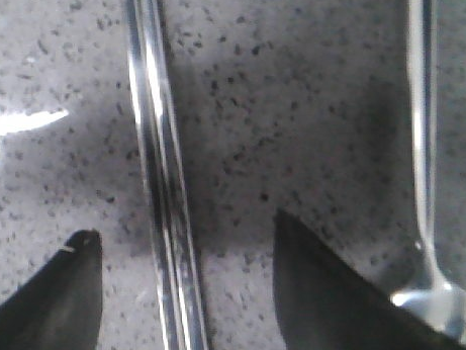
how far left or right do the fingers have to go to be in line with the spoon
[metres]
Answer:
Right: 0.072 m
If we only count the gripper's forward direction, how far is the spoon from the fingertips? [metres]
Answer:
0.026 m
